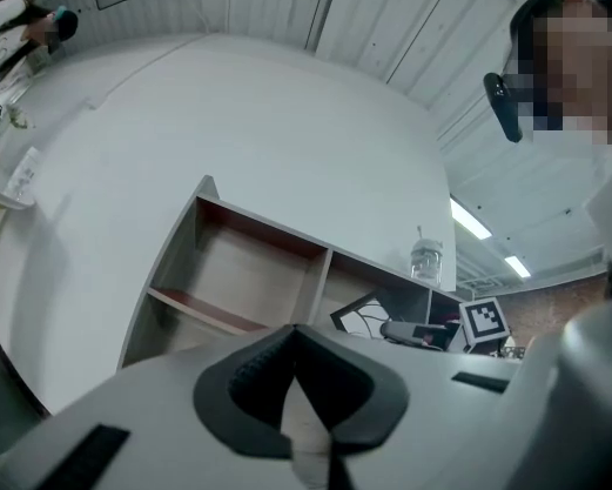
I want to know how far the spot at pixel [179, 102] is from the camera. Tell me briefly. Close to 515 millimeters.
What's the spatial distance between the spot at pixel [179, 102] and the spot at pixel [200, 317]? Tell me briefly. 854 millimeters
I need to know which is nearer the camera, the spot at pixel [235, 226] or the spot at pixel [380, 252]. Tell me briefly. Closer: the spot at pixel [235, 226]
